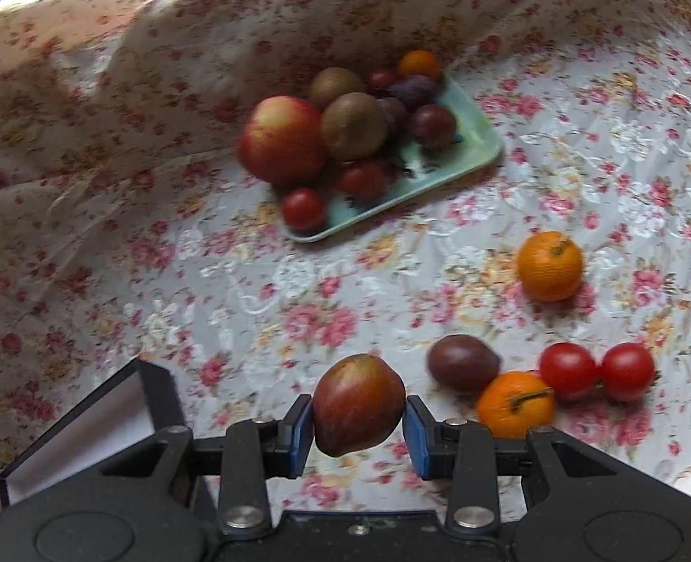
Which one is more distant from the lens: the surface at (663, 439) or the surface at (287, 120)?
The surface at (287, 120)
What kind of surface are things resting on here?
A flower-patterned cloth
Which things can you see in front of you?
I can see a tray of mixed fruit, some oranges, tomatoes, plum-like fruit, a dark-edged box and a patterned cloth.
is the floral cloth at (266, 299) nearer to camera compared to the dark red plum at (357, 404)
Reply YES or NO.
NO
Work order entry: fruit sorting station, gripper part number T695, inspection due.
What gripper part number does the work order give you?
T695
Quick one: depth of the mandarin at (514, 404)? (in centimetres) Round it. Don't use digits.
Eighteen centimetres
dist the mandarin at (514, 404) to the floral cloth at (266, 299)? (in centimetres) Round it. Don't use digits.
Nineteen centimetres
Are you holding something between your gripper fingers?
Yes, a reddish-brown fruit
